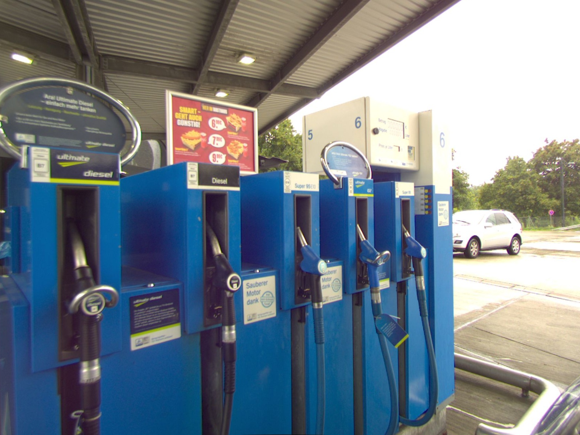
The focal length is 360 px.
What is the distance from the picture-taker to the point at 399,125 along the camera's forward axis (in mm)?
2063

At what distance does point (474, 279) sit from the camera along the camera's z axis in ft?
28.6

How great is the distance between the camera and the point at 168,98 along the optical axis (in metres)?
1.44

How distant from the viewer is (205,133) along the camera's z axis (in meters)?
1.40

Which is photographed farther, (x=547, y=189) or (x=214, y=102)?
(x=547, y=189)

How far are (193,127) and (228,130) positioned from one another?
164 millimetres

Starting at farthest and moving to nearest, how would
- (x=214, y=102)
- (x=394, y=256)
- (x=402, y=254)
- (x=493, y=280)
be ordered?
(x=402, y=254), (x=394, y=256), (x=493, y=280), (x=214, y=102)

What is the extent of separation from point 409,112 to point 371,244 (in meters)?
16.3

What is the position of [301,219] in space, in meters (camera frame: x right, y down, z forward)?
(0.06, 0.01, 2.02)

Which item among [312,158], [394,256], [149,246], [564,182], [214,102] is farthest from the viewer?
[564,182]

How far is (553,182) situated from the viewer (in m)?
56.3

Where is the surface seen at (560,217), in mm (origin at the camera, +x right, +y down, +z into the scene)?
(39299, 35, 52845)

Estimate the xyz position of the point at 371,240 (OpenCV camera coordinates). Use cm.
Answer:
(477, 128, 2114)

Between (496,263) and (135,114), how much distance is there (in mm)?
12064

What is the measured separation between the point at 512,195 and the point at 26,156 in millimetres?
58426

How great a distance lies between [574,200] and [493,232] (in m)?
46.5

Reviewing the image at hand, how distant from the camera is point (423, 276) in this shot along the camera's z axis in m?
8.94

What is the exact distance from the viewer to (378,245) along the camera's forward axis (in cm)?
1779

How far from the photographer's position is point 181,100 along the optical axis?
4.80ft

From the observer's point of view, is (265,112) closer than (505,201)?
Yes

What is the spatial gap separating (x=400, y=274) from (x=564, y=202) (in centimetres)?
5174

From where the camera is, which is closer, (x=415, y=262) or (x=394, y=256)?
(x=415, y=262)

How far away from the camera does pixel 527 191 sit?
161ft
